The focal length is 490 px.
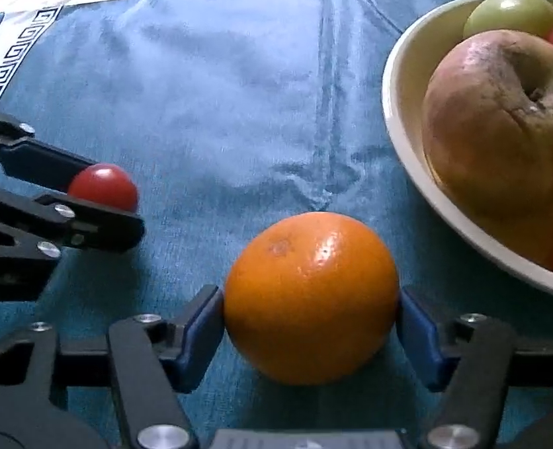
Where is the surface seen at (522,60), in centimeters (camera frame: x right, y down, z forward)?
(9.1, -6.0, 15.9)

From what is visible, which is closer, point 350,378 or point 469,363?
point 469,363

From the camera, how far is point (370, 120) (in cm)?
24.0

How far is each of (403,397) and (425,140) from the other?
0.097 metres

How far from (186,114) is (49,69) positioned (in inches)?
5.07

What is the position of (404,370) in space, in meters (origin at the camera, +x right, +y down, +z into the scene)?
(0.045, 0.053, 0.168)

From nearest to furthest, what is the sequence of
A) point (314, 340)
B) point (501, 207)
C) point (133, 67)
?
point (314, 340) < point (501, 207) < point (133, 67)

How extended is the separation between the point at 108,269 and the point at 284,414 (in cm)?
10.2

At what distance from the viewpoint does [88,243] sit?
7.17 inches

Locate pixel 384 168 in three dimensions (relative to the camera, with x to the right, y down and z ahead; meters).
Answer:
(0.049, -0.025, 0.219)

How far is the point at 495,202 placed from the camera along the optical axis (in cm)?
16.6

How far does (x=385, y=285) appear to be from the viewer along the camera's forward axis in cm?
13.0

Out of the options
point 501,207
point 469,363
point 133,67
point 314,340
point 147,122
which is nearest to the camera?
point 469,363

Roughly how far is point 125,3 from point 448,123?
293 mm

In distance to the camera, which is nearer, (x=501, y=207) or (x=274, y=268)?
(x=274, y=268)

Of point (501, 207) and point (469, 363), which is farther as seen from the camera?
point (501, 207)

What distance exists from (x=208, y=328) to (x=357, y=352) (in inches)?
1.58

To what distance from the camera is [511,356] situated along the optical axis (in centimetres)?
8.1

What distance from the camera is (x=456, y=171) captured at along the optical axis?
16.9cm

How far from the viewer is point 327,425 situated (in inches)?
6.35

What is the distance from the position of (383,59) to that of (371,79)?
0.020 m

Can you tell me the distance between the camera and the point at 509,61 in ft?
0.516

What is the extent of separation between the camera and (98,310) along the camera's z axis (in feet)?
0.659
